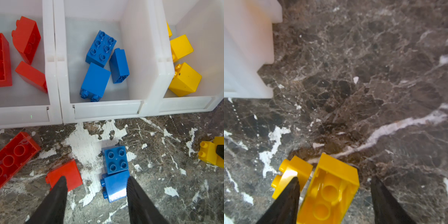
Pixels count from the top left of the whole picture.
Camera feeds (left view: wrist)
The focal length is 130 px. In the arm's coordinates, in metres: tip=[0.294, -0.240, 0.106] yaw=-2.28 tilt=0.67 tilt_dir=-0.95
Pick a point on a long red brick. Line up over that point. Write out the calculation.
Long red brick: at (8, 162)
Spot straight below the gripper: (82, 160)
Gap right in the picture ≈ -0.093 m
Gap up in the picture ≈ 0.004 m
Picture right, in the arm's axes = (cos(yaw), sin(yaw)) = (cos(-2.28), sin(-2.28)) = (-0.651, -0.759)
Picture up, in the arm's axes = (-sin(yaw), cos(yaw)) = (0.759, -0.651)
Move = gap right × picture right + gap up × picture up = -0.093 × (-0.651, -0.759) + 0.004 × (0.759, -0.651) = (0.064, 0.068) m
Goal = tip + move = (0.294, -0.240) + (0.064, 0.068) = (0.358, -0.172) m
Length of the move = √(0.064² + 0.068²) = 0.093 m
Lined up before moving (within 0.02 m)? 0.093 ≥ 0.02, so no
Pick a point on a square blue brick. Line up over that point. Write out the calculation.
Square blue brick: at (115, 159)
Spot straight below the gripper: (82, 160)
Gap right in the picture ≈ 0.044 m
Gap up in the picture ≈ 0.002 m
Picture right, in the arm's axes = (cos(yaw), sin(yaw)) = (cos(-2.28), sin(-2.28)) = (-0.651, -0.759)
Picture up, in the arm's axes = (-sin(yaw), cos(yaw)) = (0.759, -0.651)
Move = gap right × picture right + gap up × picture up = 0.044 × (-0.651, -0.759) + 0.002 × (0.759, -0.651) = (-0.027, -0.035) m
Goal = tip + move = (0.294, -0.240) + (-0.027, -0.035) = (0.267, -0.275) m
Length of the move = √((-0.027)² + (-0.035)²) = 0.044 m
Lined up before moving (within 0.02 m)? 0.044 ≥ 0.02, so no
